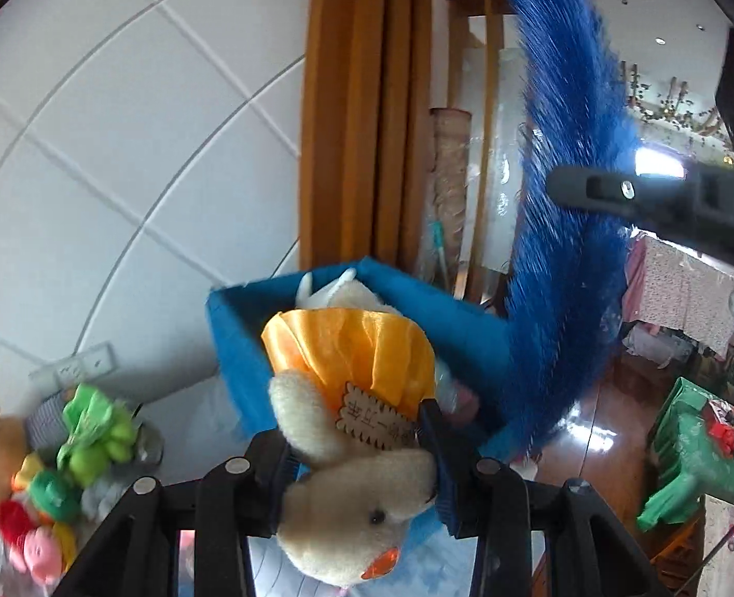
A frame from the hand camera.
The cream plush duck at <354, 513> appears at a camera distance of 6.8 centimeters.
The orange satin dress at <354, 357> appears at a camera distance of 9.7 centimeters.
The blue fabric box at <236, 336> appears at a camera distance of 44.0 centimeters.
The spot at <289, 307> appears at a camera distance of 71.6 centimeters.
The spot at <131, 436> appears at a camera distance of 46.4 centimeters.
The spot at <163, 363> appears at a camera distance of 72.8 centimeters.
